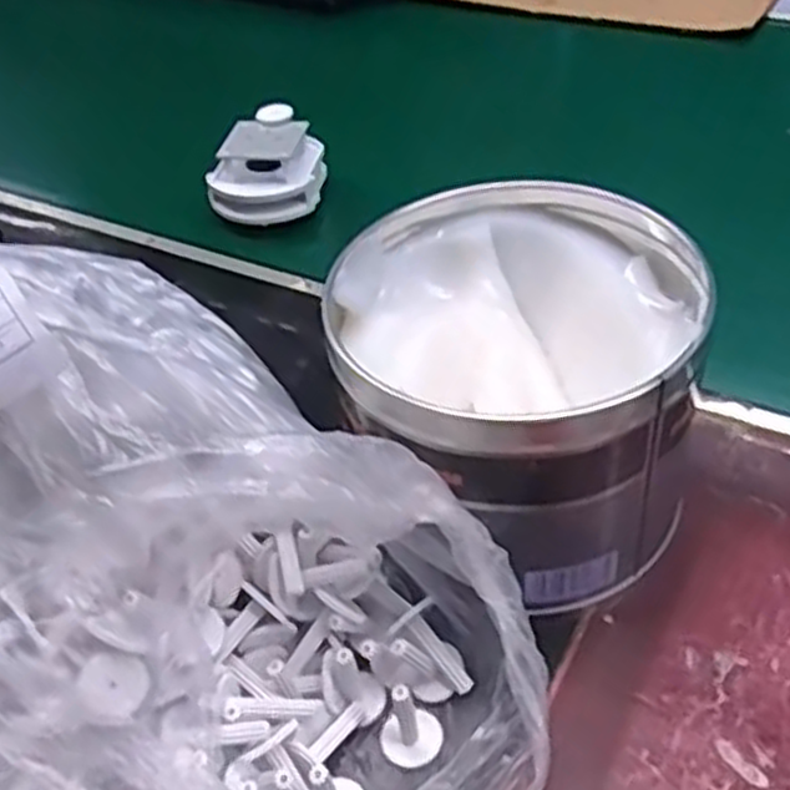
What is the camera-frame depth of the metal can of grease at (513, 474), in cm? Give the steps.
Opposite edges: (532, 181), (532, 613)
True size across the view ~ 15.8 cm
Apparent size = 613 - 181 = 432 px
Focal length ~ 940 px
Depth = focal length * true size / apparent size = 940 * 15.8 / 432 = 34.4 cm
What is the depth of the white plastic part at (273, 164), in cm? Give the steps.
Opposite edges: (267, 103), (267, 227)
True size across the view ~ 7.1 cm
Apparent size = 227 - 103 = 124 px
Depth = focal length * true size / apparent size = 940 * 7.1 / 124 = 53.8 cm
